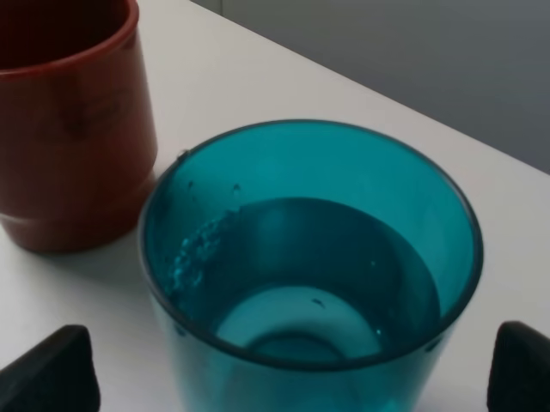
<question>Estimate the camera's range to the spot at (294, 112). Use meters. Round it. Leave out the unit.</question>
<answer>0.31</answer>
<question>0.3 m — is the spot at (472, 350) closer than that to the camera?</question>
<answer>yes</answer>
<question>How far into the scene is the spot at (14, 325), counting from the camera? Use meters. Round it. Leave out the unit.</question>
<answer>0.21</answer>
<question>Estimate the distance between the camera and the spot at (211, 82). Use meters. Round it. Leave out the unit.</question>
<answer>0.33</answer>
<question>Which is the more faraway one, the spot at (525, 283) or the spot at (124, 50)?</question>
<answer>spot at (525, 283)</answer>
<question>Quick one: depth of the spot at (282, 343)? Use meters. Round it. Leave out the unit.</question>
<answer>0.18</answer>
